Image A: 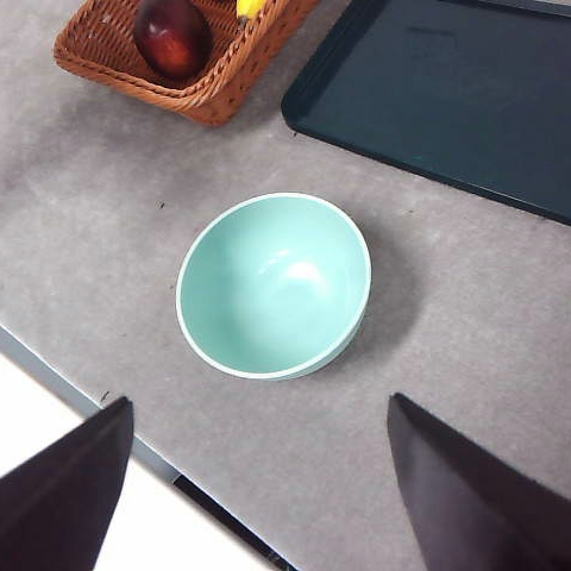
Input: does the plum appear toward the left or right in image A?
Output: left
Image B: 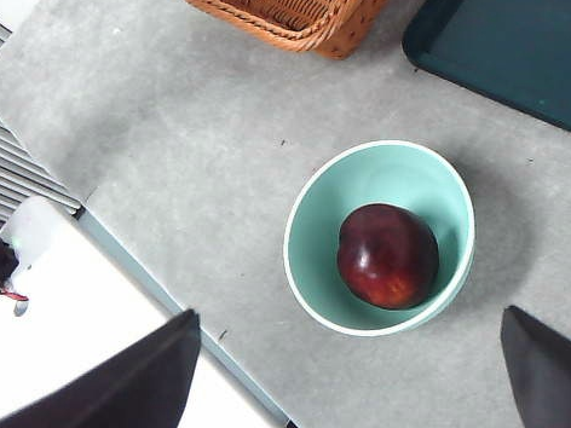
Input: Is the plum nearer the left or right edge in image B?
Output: right
